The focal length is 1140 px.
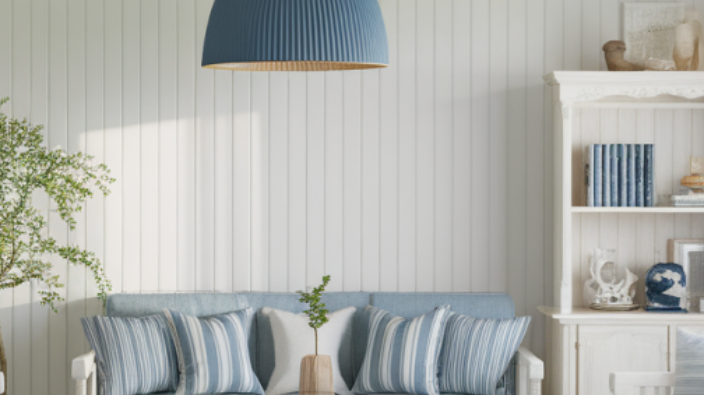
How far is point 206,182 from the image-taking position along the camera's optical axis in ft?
17.5

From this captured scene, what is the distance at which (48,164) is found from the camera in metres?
5.03

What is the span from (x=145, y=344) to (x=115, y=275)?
663 mm

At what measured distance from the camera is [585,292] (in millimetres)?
5306

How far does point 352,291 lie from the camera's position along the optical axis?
5.34 m

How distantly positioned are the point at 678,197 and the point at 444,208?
1039 millimetres

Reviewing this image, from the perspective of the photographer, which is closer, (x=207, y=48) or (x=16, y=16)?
(x=207, y=48)

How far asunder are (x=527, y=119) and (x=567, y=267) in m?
0.76

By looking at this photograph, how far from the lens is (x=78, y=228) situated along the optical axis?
17.4ft

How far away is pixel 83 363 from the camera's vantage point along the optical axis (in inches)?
179

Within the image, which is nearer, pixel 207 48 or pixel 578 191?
pixel 207 48

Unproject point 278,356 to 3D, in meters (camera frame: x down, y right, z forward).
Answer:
(0.70, -0.32, 4.93)

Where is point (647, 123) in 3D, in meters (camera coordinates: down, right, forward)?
(-0.34, 1.37, 5.39)

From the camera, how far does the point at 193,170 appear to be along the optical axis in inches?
210

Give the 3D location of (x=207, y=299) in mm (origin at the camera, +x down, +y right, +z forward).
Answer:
(461, -654, 5093)

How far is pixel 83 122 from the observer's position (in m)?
5.29

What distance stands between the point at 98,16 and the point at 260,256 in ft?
4.44

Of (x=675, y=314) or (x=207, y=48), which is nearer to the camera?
(x=207, y=48)

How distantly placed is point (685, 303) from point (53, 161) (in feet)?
9.43

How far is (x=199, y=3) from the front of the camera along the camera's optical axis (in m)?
5.34

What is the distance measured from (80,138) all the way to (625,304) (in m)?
2.62
